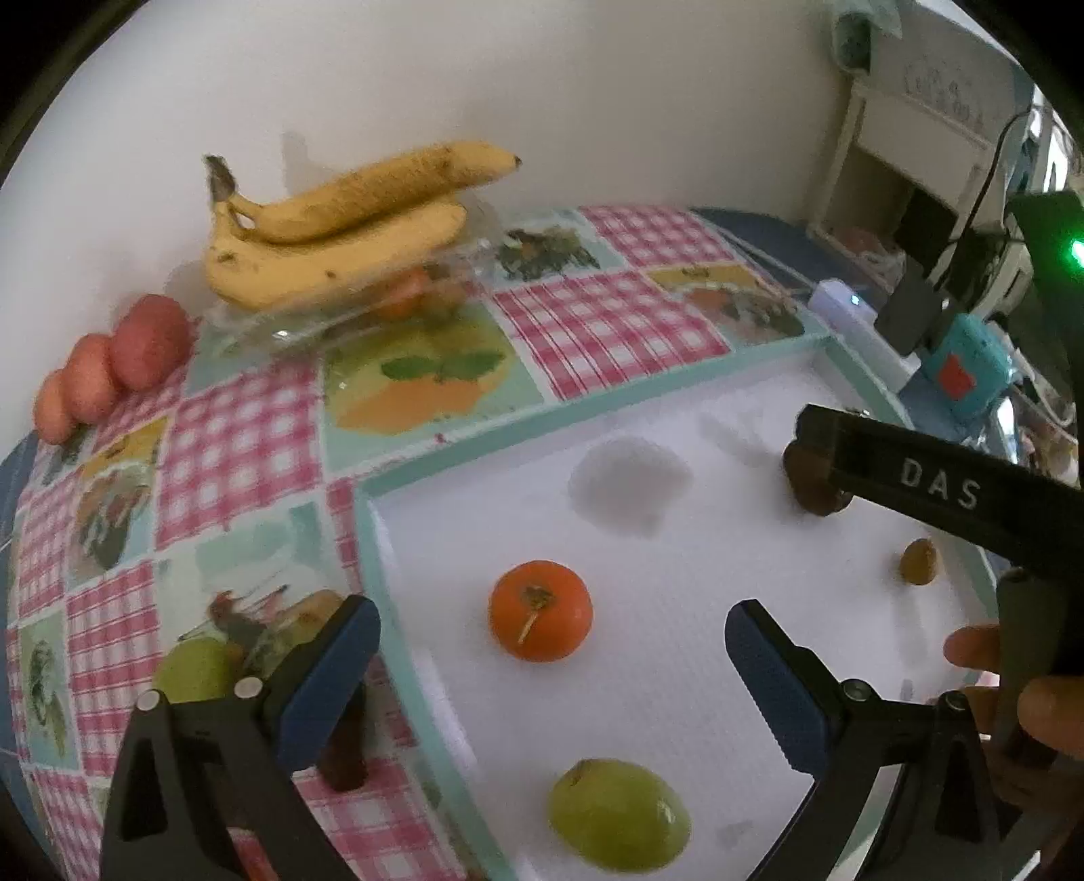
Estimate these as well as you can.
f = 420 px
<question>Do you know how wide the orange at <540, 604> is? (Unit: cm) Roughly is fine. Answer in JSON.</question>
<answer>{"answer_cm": 3}</answer>
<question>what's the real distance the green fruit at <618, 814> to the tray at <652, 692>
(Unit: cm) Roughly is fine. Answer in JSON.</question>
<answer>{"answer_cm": 6}</answer>
